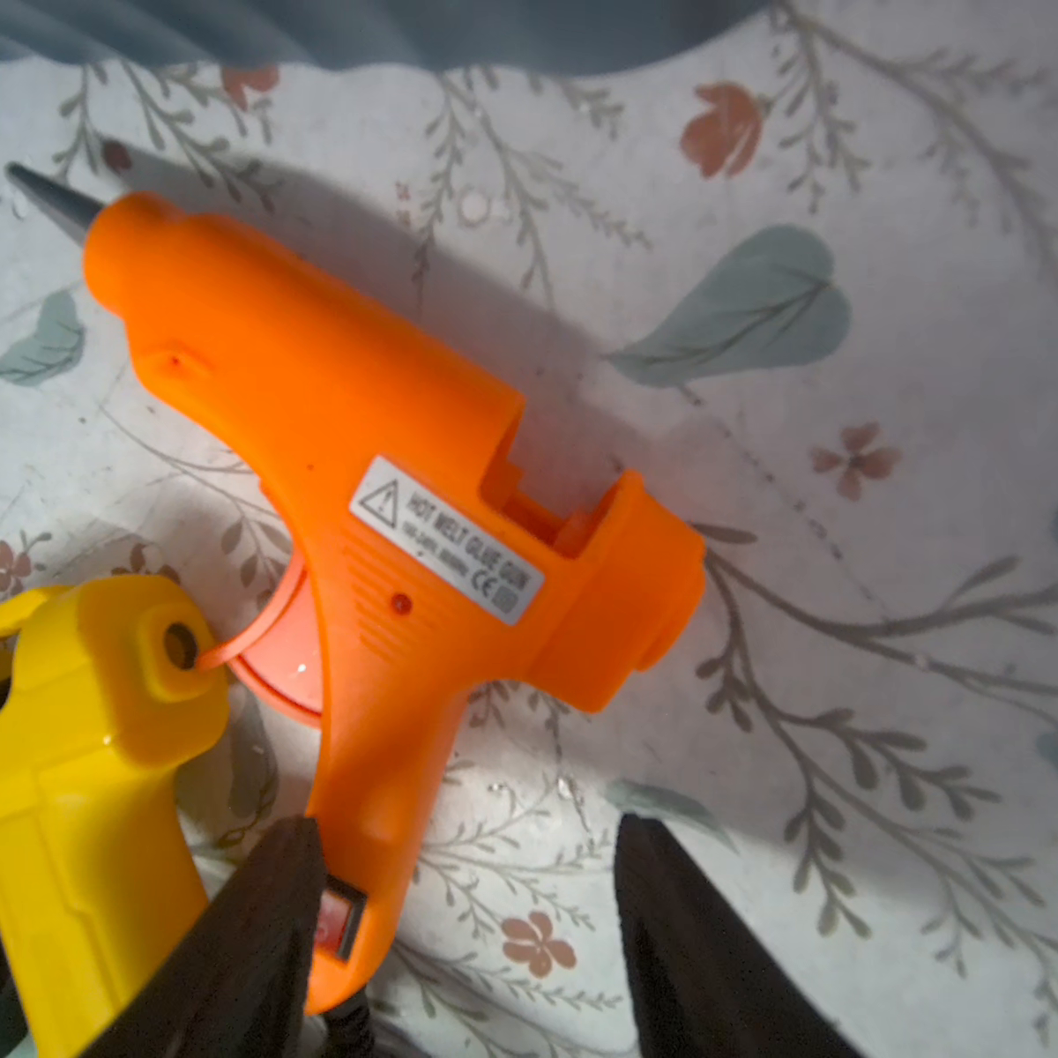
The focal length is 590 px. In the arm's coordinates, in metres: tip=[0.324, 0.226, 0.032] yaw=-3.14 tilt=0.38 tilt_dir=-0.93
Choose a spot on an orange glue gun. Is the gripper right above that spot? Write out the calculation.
Orange glue gun: at (446, 589)
Going straight down, the gripper lands at: (494, 780)
Offset right in the image ≈ -0.003 m
Offset up in the image ≈ 0.042 m
Image right, in the arm's axes = (cos(yaw), sin(yaw)) = (cos(-3.14), sin(-3.14)) = (-1.000, -0.002)
Image up, in the arm's axes = (-sin(yaw), cos(yaw)) = (0.002, -1.000)
Move = offset right × image right + offset up × image up = -0.003 × (-1.000, -0.002) + 0.042 × (0.002, -1.000) = (0.003, -0.042) m
Goal = tip + move = (0.324, 0.226) + (0.003, -0.042) = (0.327, 0.184) m
Distance to move = √(0.003² + (-0.042)²) = 0.042 m
Lined up (within 0.02 m)? 0.042 ≥ 0.02, so no
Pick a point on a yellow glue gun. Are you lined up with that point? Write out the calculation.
Yellow glue gun: at (11, 751)
Going straight down, the gripper lands at: (494, 780)
Offset right in the image ≈ -0.079 m
Offset up in the image ≈ 0.011 m
Image right, in the arm's axes = (cos(yaw), sin(yaw)) = (cos(-3.14), sin(-3.14)) = (-1.000, -0.002)
Image up, in the arm's axes = (-sin(yaw), cos(yaw)) = (0.002, -1.000)
Move = offset right × image right + offset up × image up = -0.079 × (-1.000, -0.002) + 0.011 × (0.002, -1.000) = (0.079, -0.011) m
Goal = tip + move = (0.324, 0.226) + (0.079, -0.011) = (0.403, 0.215) m
Distance to move = √(0.079² + (-0.011)²) = 0.080 m
Lined up (within 0.02 m)? 0.080 ≥ 0.02, so no
